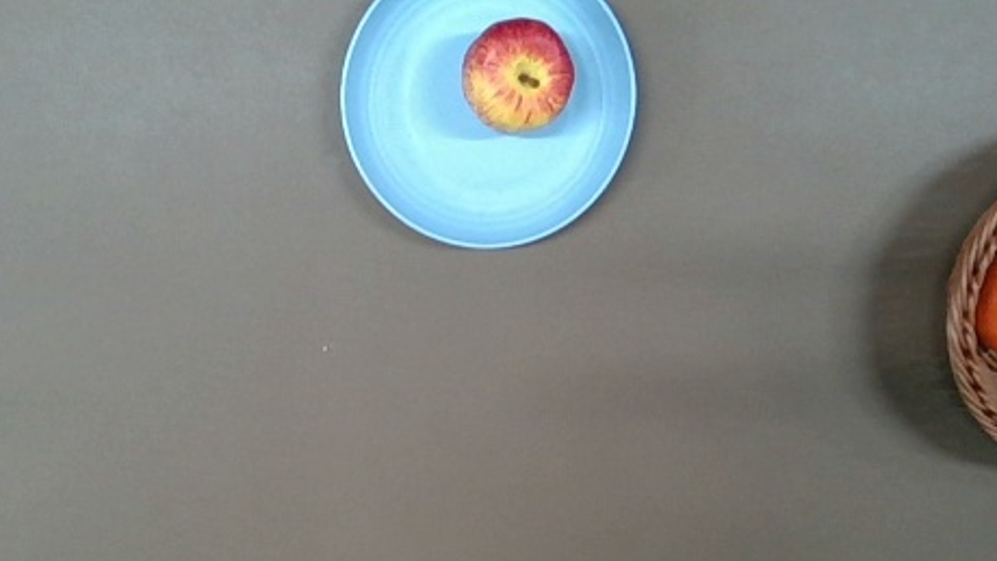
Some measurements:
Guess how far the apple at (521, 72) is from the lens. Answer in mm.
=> 525 mm.
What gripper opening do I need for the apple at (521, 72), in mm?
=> 68 mm.
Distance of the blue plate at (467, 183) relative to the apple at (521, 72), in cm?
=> 9.6 cm.
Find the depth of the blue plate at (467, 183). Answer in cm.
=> 59.4 cm.
